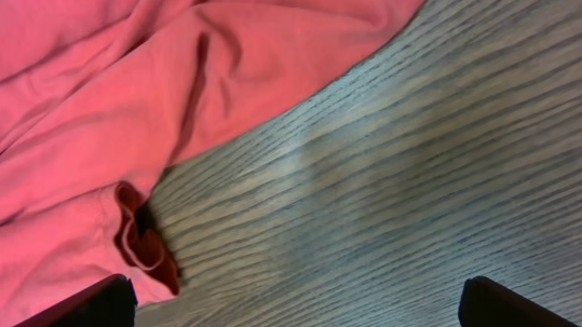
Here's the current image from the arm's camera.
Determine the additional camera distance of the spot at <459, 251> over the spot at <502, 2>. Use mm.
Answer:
Close to 28 millimeters.
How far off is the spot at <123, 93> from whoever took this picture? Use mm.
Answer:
That's 226 millimeters.
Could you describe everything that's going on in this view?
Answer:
A rumpled piece of pinkish-red fabric lies across the upper left of a brownish-grey surface with a streaky, wood-like grain. The fabric has soft folds, and one end near the lower left curls open to show a darker inside. Two dark tips, probably the gripper's fingers, poke in at the bottom left and bottom right corners.
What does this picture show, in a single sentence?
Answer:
It shows a crumpled pinkish-red cloth item on a wood-grained surface, with the dark tips of what looks like a gripper at the bottom corners.
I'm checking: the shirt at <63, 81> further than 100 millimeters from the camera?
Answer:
yes
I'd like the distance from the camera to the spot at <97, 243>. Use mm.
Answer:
Depth: 247 millimeters.
